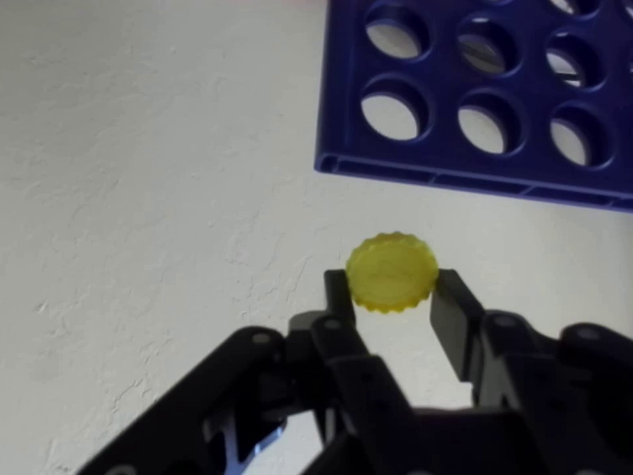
**Let me know how far beyond point 165,226 point 310,242 sits along the viewing direction.
Options: 12.9 centimetres | 8.3 centimetres | 5.4 centimetres | 3.5 centimetres**
8.3 centimetres

**Give the depth of point 232,218 relative to the camera.
Options: 19.9 centimetres | 31.0 centimetres | 8.2 centimetres | 12.7 centimetres**
31.0 centimetres

**Work out whether point 24,28 or point 409,264 is the more distant one.
Options: point 409,264 | point 24,28**
point 24,28

**distance from camera to point 271,117?
Options: 18.2 centimetres | 34.8 centimetres | 66.3 centimetres**
34.8 centimetres

**Let me know the depth of point 459,28.
Options: 7.1 centimetres | 17.9 centimetres | 4.4 centimetres | 11.3 centimetres**
17.9 centimetres

**If you stretched a string from point 459,28 straight to point 165,226, how long would it be?
Options: 32.2 centimetres | 18.3 centimetres**
18.3 centimetres

